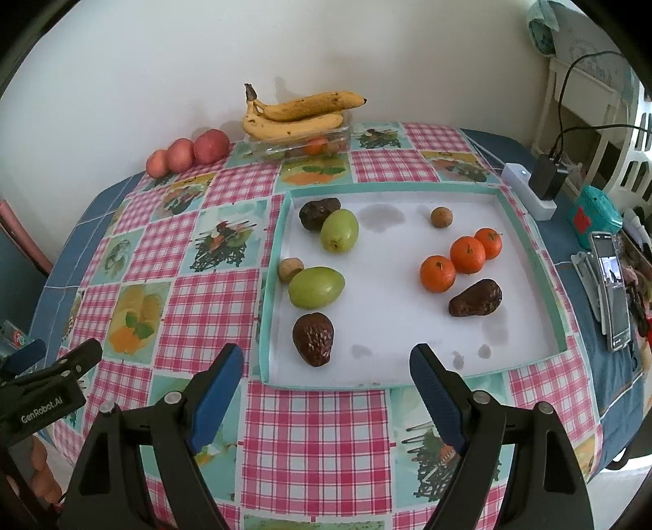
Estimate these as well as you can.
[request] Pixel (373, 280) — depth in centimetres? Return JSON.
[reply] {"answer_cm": 24.8}
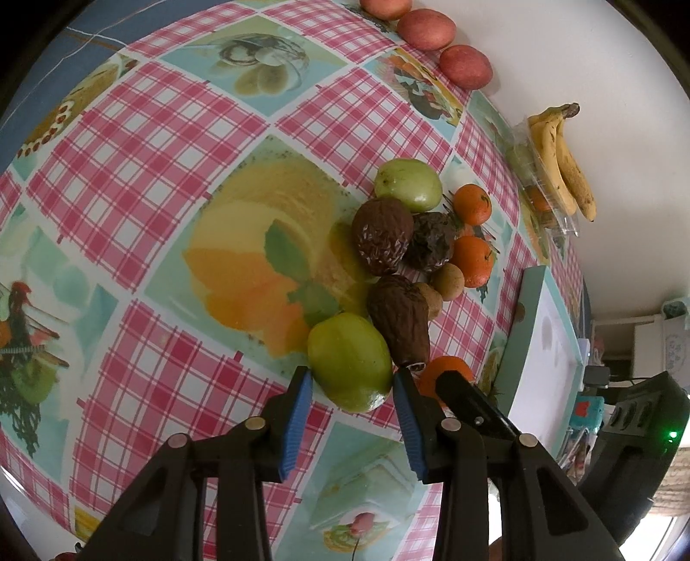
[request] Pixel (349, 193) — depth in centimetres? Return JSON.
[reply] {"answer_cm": 15.7}
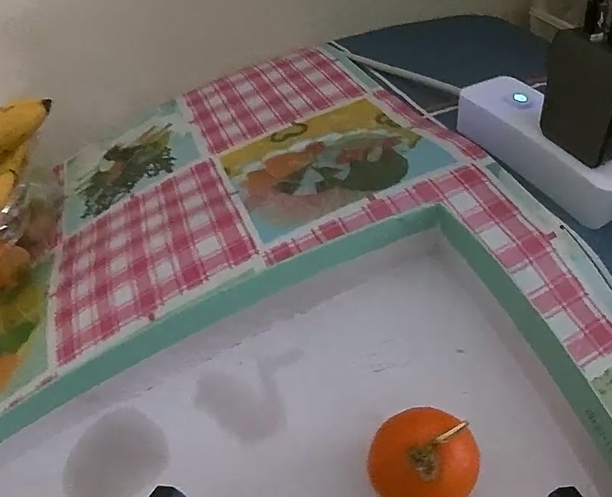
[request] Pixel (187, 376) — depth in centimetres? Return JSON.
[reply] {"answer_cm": 18.8}
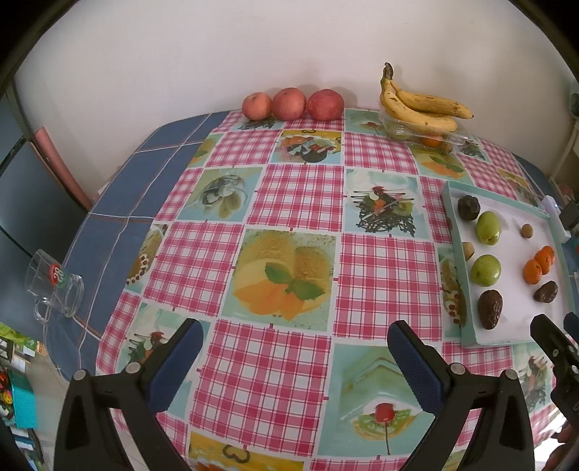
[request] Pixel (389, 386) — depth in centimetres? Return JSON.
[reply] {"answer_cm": 17.2}
